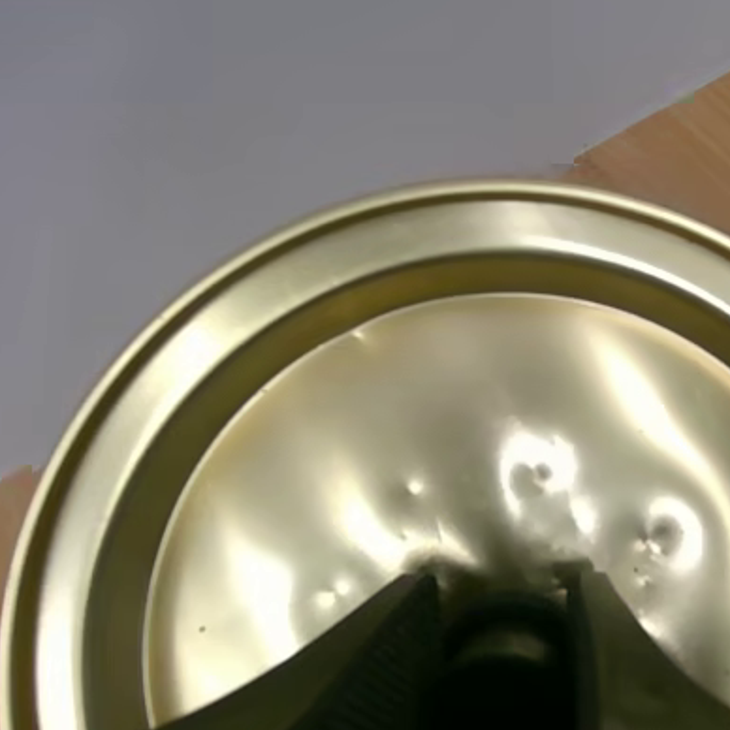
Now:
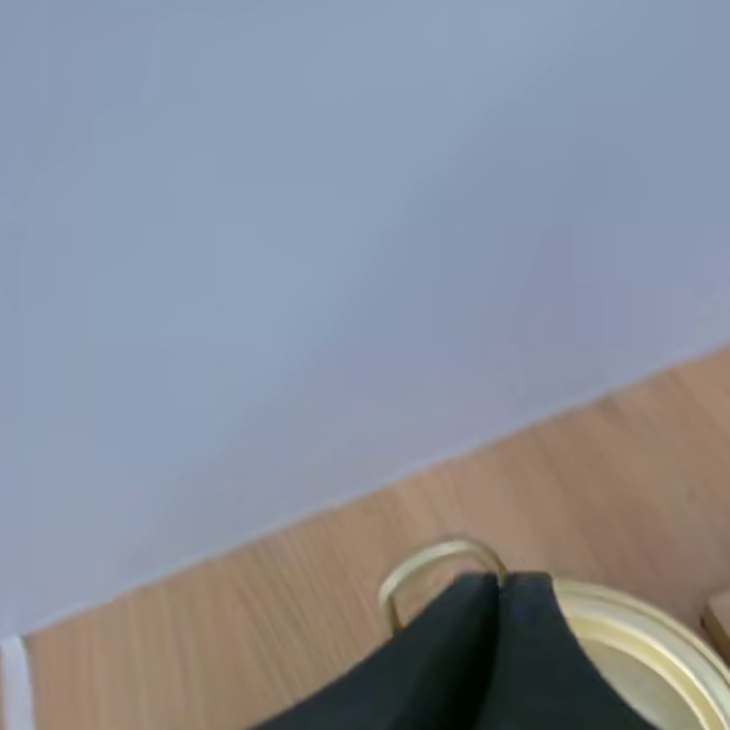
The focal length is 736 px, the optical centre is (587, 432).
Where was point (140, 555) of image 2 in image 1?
[28, 417]
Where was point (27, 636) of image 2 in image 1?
out of view
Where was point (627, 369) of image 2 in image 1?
[609, 114]
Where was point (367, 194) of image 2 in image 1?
out of view
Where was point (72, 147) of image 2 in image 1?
out of view
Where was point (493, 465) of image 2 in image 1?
hidden
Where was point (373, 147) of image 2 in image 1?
out of view
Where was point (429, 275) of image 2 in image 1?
out of view
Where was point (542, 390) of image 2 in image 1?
[502, 149]
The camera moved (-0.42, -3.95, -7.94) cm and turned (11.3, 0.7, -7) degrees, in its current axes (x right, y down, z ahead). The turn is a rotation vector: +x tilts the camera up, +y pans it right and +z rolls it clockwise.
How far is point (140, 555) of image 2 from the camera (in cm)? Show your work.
Same point in image 1: (28, 417)
Lens distortion: too large to triangulate
Depth by eye ≈ 37.0 cm
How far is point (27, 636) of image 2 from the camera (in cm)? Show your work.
Same point in image 1: out of view, so can't triangulate
Depth by eye ≈ 37.3 cm
